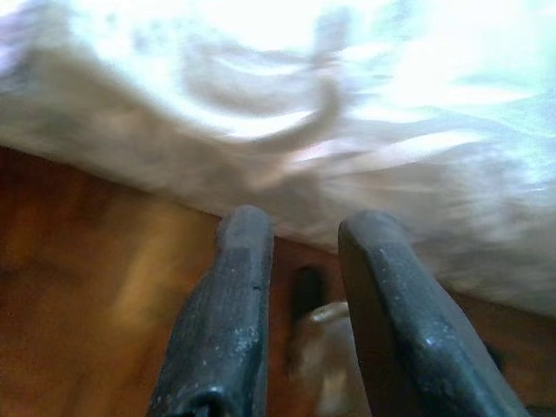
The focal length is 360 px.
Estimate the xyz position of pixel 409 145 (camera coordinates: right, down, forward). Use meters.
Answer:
(0.105, -0.051, 0.273)

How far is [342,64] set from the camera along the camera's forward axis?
0.272 m

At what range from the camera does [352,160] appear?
0.278 meters

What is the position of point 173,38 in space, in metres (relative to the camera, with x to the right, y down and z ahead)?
(-0.083, -0.136, 0.275)

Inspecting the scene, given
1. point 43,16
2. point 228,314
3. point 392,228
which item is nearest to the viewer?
point 228,314

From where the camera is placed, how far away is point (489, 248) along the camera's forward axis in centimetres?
29.9

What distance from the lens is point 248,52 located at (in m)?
0.274

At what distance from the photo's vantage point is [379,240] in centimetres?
7.6

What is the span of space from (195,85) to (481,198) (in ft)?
0.811

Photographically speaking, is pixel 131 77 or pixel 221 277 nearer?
pixel 221 277

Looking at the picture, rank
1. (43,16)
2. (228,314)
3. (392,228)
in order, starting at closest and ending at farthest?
(228,314) < (392,228) < (43,16)

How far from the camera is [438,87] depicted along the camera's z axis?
0.904 feet

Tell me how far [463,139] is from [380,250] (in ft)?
0.805

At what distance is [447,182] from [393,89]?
8.6 centimetres

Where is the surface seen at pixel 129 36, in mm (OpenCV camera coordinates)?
(-117, -138, 274)

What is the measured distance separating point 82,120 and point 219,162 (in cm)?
12.8

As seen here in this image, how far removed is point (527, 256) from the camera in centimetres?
29.9

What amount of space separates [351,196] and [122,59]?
215 mm

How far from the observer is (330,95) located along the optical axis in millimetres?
271

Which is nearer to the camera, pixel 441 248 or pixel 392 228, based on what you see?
pixel 392 228

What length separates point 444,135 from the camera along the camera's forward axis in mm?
273

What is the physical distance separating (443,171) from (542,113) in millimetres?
95

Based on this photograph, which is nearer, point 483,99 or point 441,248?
point 483,99
